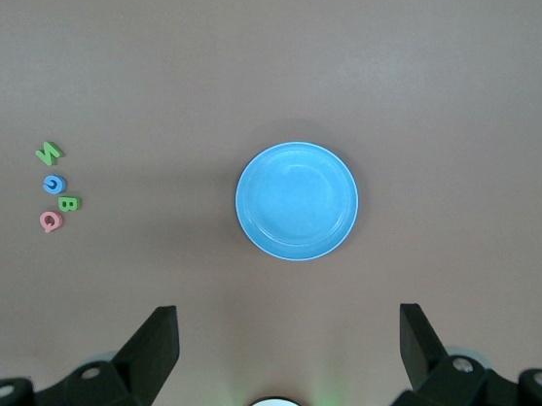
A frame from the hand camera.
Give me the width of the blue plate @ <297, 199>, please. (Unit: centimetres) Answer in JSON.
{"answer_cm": 19.6}
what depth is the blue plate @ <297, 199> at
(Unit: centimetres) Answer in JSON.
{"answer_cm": 62.9}
